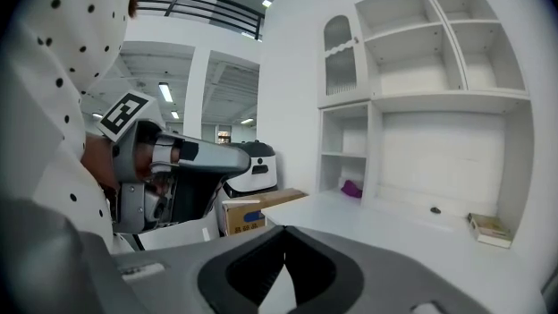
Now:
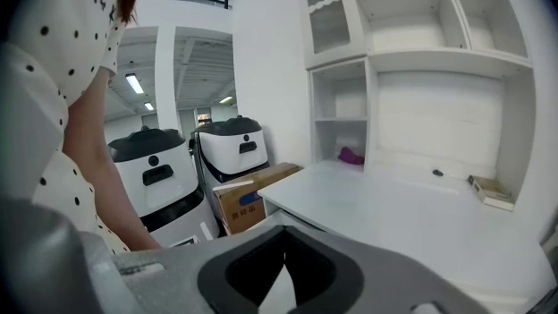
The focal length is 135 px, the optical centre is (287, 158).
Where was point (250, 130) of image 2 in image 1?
[265, 154]
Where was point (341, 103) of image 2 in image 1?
[348, 139]
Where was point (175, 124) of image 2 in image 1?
[198, 136]
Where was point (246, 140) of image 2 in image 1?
[259, 163]
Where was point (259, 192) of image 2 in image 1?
[263, 211]
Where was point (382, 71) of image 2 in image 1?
[386, 111]
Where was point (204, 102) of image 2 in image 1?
[226, 120]
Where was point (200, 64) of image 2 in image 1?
[228, 86]
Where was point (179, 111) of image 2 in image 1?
[202, 124]
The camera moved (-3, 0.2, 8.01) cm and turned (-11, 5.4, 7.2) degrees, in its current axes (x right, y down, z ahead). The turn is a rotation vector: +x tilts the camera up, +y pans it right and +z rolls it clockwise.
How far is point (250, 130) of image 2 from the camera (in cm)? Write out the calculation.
In image 1: (265, 154)
Lens distortion: small
Corrected for the turn = (265, 154) rotated by (11, -5.4, -7.2) degrees = (249, 131)
Parallax in x = 249 - 250 = -1 px, too small to triangulate
Depth by eye ≈ 104.9 cm
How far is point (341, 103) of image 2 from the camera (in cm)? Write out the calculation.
In image 1: (348, 139)
Lens distortion: small
Corrected for the turn = (348, 139) rotated by (11, -5.4, -7.2) degrees = (331, 106)
Parallax in x = 331 - 341 = -10 px
Pixels from centre = 331 - 287 = 44 px
Depth = (focal length · move right - pixels from centre · move ahead) / parallax = (135 · (-3) - 44 · 8.01) / (-10) = (-405 - 352.44) / (-10) = -757.44 / (-10) = 75.7 cm
